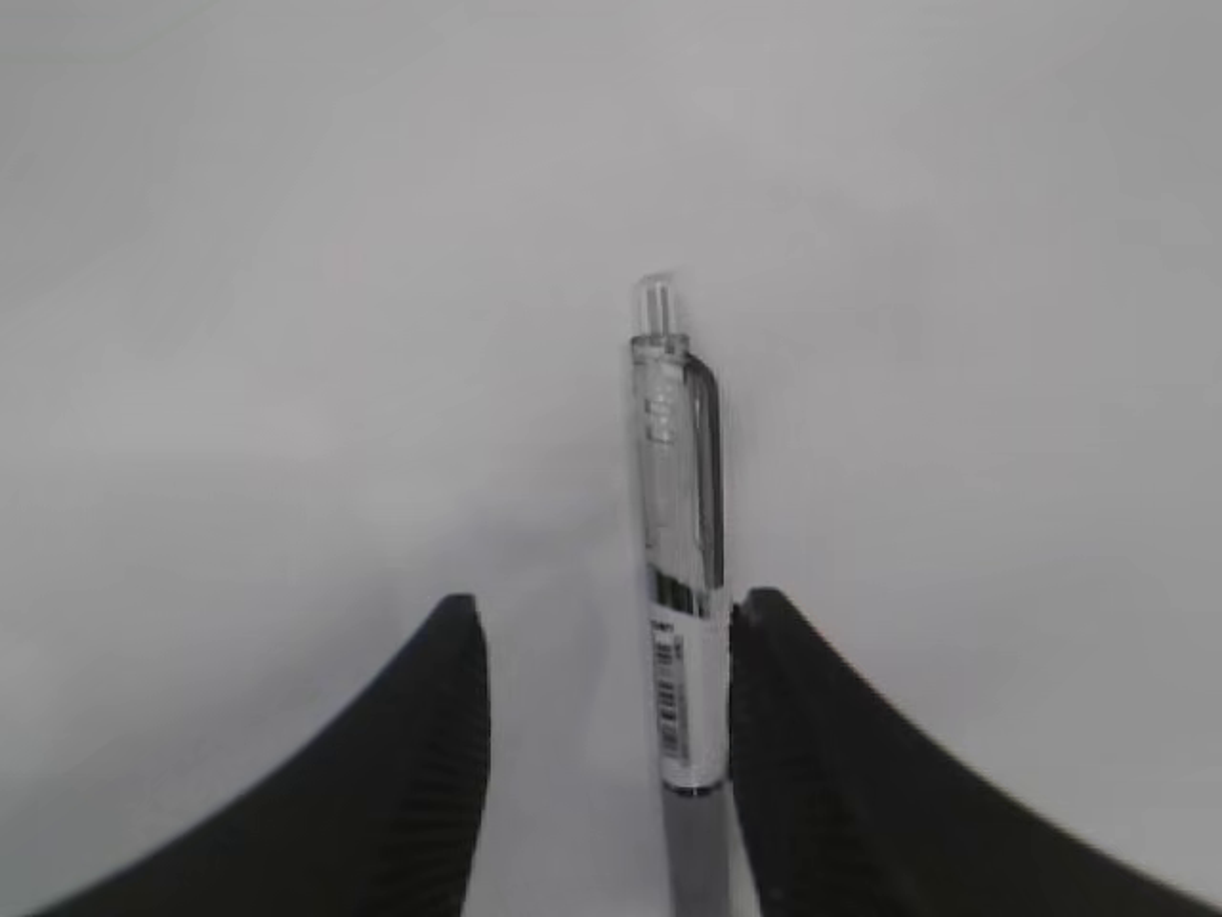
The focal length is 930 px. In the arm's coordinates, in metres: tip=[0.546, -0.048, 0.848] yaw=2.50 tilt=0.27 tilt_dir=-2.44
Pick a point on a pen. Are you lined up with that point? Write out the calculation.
Pen: pixel (676, 419)
Where the gripper would land: (579, 497)
Gap right in the picture ≈ 0.019 m
Gap up in the picture ≈ 0.017 m
Picture right, in the arm's axes = (cos(yaw), sin(yaw)) = (cos(2.50), sin(2.50)) = (-0.801, 0.598)
Picture up, in the arm's axes = (-sin(yaw), cos(yaw)) = (-0.598, -0.801)
Move = gap right · picture right + gap up · picture up = 0.019 · (-0.801, 0.598) + 0.017 · (-0.598, -0.801) = (-0.025, -0.002) m
Target = tip + move = (0.546, -0.048) + (-0.025, -0.002) = (0.521, -0.050) m
Length of the move = √((-0.025)² + (-0.002)²) = 0.025 m
Lined up (within 0.02 m)? 0.025 ≥ 0.02, so no
